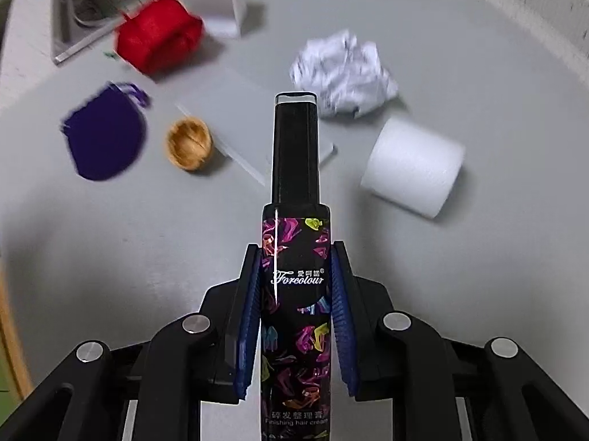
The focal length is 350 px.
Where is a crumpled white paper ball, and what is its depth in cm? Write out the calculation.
Pixel: (344, 71)
Endpoints: (320, 38), (360, 115)
Apparent size = sqrt((360 - 320)^2 + (115 - 38)^2) = 87 px
Physical size: about 5.4 cm
Depth = focal length * physical size / apparent size = 350 * 5.4 / 87 = 21.7 cm
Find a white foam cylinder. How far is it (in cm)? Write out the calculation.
Pixel: (413, 169)
Endpoints: (394, 204), (431, 130)
Apparent size = sqrt((431 - 394)^2 + (204 - 130)^2) = 83 px
Physical size: about 4.4 cm
Depth = focal length * physical size / apparent size = 350 * 4.4 / 83 = 18.6 cm
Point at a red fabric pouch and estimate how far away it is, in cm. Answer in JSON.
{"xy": [158, 40], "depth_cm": 23.4}
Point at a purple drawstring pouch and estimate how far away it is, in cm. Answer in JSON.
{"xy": [104, 140], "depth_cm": 23.3}
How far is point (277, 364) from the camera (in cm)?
9.3
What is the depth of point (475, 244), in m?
0.185
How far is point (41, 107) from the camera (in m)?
0.269
